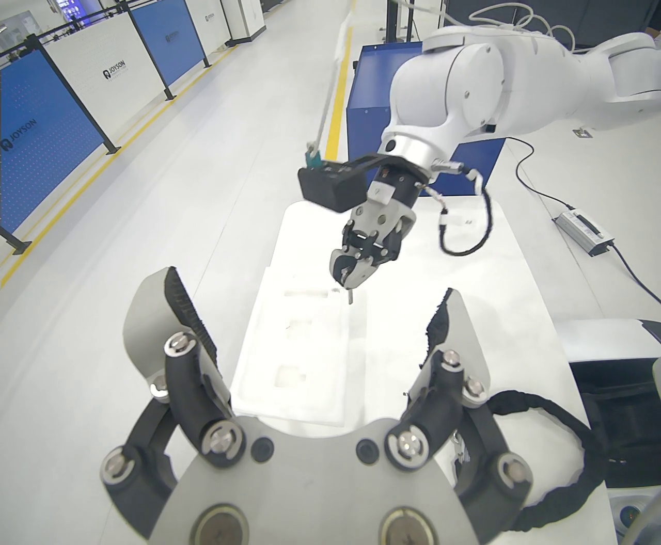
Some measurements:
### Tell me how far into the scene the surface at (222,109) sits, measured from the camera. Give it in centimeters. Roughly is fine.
about 295 centimeters

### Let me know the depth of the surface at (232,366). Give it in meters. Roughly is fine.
about 1.10 meters

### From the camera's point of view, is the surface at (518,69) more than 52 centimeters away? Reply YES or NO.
NO

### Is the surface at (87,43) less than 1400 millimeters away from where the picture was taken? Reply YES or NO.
NO

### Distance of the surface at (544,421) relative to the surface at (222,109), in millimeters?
about 3777 millimeters

